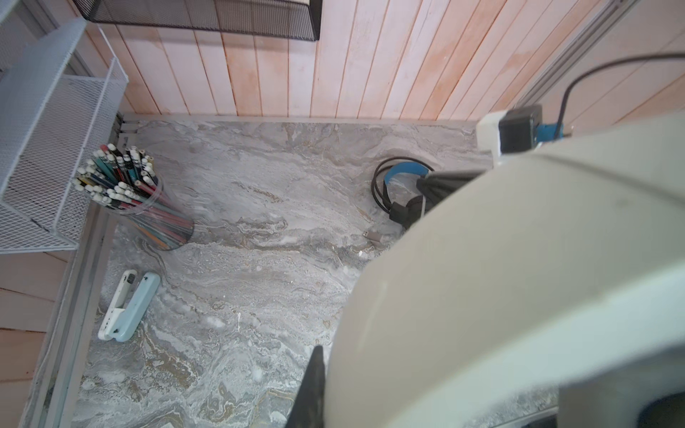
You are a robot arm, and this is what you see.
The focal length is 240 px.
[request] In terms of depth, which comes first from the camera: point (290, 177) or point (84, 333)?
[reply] Looks like point (84, 333).
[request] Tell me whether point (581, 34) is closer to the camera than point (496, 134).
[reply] no
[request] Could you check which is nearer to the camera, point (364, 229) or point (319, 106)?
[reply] Point (364, 229) is in front.
